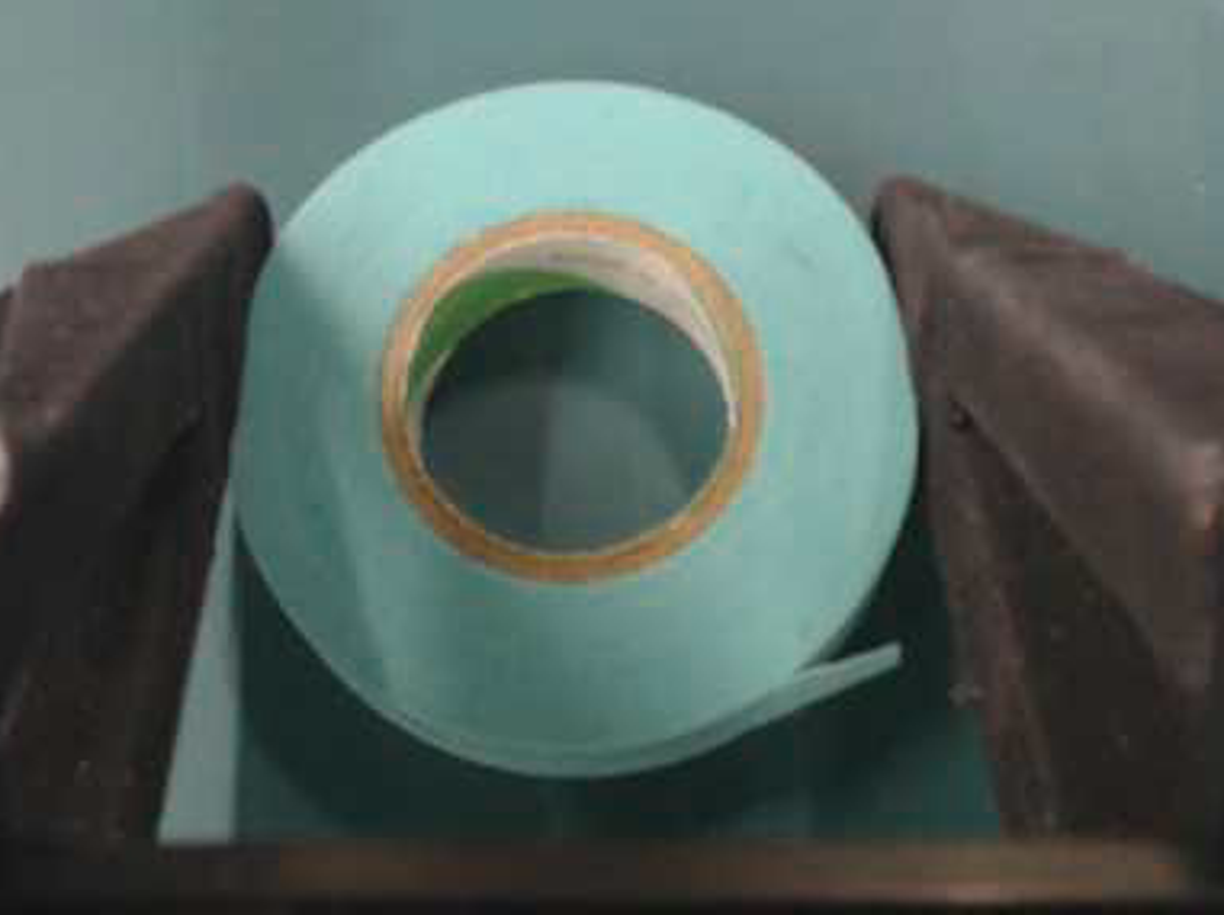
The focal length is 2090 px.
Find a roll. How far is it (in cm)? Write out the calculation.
Pixel: (624, 656)
Endpoints: (573, 85), (573, 775)
Size in pixels = 775 − 85 = 690 px
Physical size ≈ 5.2 cm
Distance = focal length × physical size / size in pixels = 2090 × 5.2 / 690 = 15.8 cm
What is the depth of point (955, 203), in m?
0.146
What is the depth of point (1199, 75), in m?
0.177
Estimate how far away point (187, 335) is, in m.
0.130
